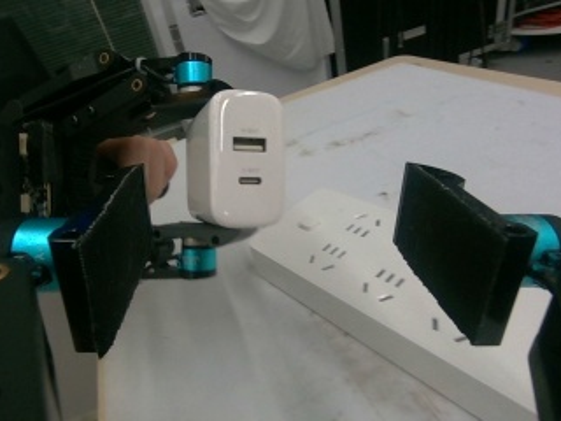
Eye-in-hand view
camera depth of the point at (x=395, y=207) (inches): 13.1
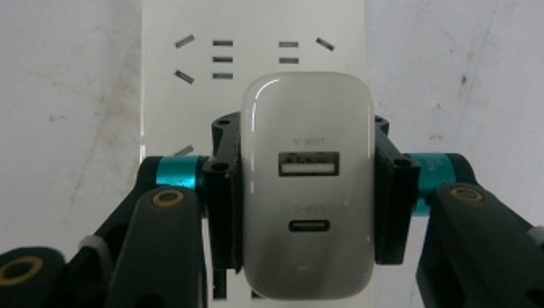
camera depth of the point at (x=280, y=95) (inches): 3.5
